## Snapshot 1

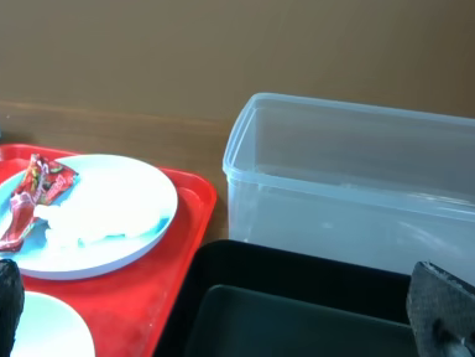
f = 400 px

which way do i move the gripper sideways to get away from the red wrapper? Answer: right
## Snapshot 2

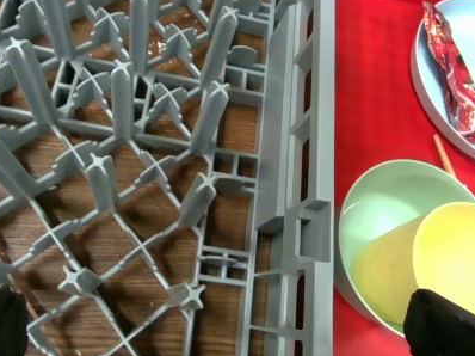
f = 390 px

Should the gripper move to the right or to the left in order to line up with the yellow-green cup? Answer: right
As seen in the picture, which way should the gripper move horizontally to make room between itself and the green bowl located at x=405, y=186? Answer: left
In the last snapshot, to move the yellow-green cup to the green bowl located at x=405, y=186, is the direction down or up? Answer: up
